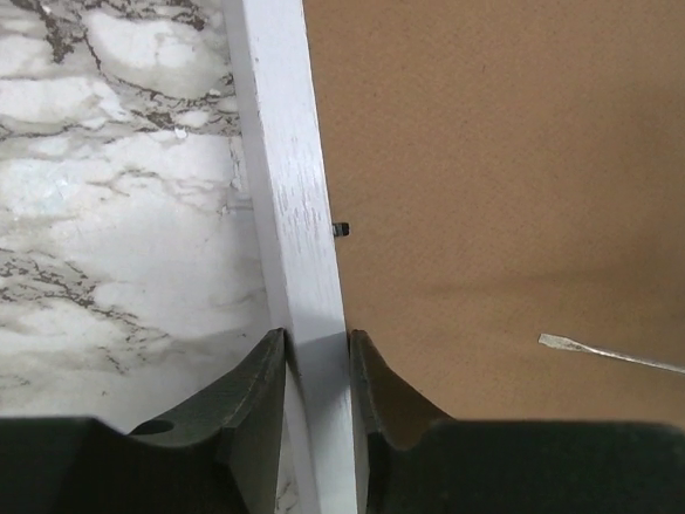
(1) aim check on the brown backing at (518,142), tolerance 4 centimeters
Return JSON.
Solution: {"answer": false}
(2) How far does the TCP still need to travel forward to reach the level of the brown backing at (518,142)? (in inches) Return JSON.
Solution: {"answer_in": 3.0}
